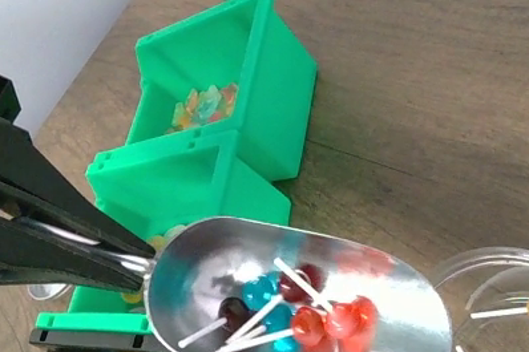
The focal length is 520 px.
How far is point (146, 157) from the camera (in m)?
0.340
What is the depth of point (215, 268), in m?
0.215
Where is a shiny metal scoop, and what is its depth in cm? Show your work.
Location: (218, 254)
Edges: (151, 273), (449, 347)
Span in the image = √((449 − 151)² + (347 − 273)²) = 307 px
Actual span ≈ 11.7 cm
Depth = focal length × actual span / span in the image = 520 × 11.7 / 307 = 19.8 cm
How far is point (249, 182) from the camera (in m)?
0.318
